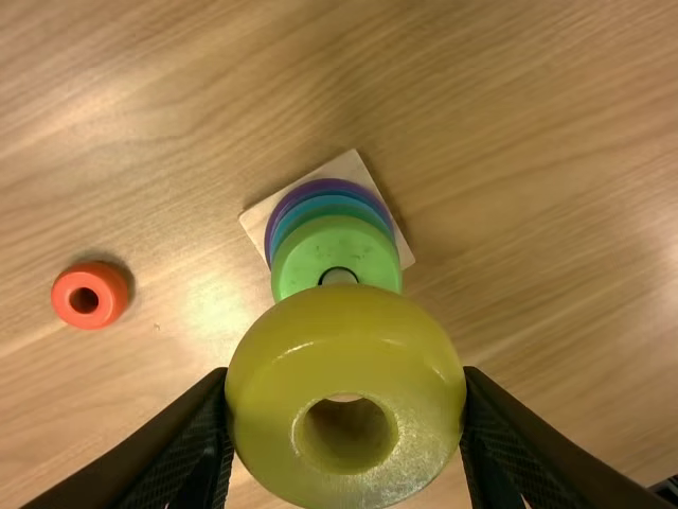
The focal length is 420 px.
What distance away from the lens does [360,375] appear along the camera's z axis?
7.5 centimetres

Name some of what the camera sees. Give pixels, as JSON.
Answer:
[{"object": "orange ring", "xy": [105, 278]}, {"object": "light green ring", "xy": [317, 249]}, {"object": "yellow ring", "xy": [345, 477]}, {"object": "peg", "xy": [339, 278]}]

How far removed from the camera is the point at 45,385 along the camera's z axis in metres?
0.282

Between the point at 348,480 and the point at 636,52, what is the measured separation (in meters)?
0.328

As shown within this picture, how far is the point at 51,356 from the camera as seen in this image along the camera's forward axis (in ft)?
0.913

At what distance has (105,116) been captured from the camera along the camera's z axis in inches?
9.85

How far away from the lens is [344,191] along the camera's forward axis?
0.735 feet

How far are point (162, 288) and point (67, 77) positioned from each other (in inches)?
5.48

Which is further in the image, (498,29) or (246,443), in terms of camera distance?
(498,29)

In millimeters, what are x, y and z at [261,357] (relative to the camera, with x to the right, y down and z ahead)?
(-15, 19, 76)

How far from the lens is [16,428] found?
287mm

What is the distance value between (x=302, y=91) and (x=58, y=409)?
274 mm

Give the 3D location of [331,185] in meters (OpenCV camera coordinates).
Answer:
(-0.006, -0.038, 0.232)

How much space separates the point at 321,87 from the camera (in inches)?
10.22

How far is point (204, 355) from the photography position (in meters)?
0.289

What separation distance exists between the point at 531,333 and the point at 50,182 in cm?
34.5

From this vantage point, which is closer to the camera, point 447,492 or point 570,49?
point 570,49

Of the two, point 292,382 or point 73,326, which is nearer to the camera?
point 292,382
